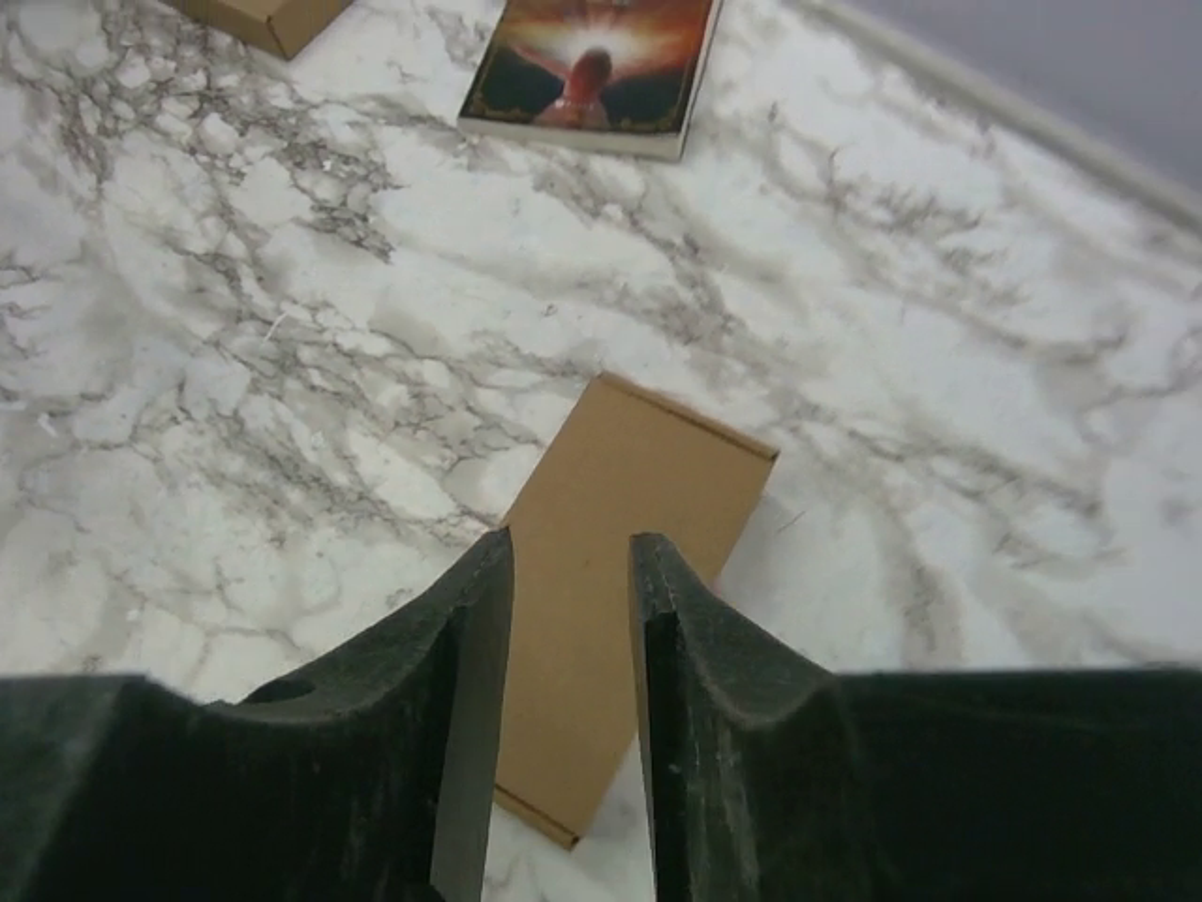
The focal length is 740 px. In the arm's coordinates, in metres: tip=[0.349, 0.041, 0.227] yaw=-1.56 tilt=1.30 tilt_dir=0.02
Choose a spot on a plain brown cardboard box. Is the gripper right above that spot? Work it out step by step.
Plain brown cardboard box: pixel (635, 461)
Where the gripper would land: (597, 664)
Offset right in the image ~ 0.018 m
Offset up in the image ~ 0.087 m
Image right, in the arm's axes = (cos(yaw), sin(yaw)) = (cos(-1.56), sin(-1.56)) = (0.011, -1.000)
Image up, in the arm's axes = (-sin(yaw), cos(yaw)) = (1.000, 0.011)
Move = offset right * image right + offset up * image up = 0.018 * (0.011, -1.000) + 0.087 * (1.000, 0.011) = (0.087, -0.017) m
New position = tip + move = (0.349, 0.041) + (0.087, -0.017) = (0.436, 0.024) m
Distance to move = sqrt(0.087**2 + (-0.017)**2) = 0.089 m
Lined up (within 0.02 m)? 0.089 >= 0.02, so no
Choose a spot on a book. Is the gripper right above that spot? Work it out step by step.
Book: pixel (577, 74)
Where the gripper would land: (597, 664)
Offset right in the image ~ -0.011 m
Offset up in the image ~ 0.374 m
Image right, in the arm's axes = (cos(yaw), sin(yaw)) = (cos(-1.56), sin(-1.56)) = (0.011, -1.000)
Image up, in the arm's axes = (-sin(yaw), cos(yaw)) = (1.000, 0.011)
Move = offset right * image right + offset up * image up = -0.011 * (0.011, -1.000) + 0.374 * (1.000, 0.011) = (0.374, 0.015) m
New position = tip + move = (0.349, 0.041) + (0.374, 0.015) = (0.723, 0.056) m
Distance to move = sqrt(0.374**2 + 0.015**2) = 0.374 m
Lined up (within 0.02 m)? 0.374 >= 0.02, so no
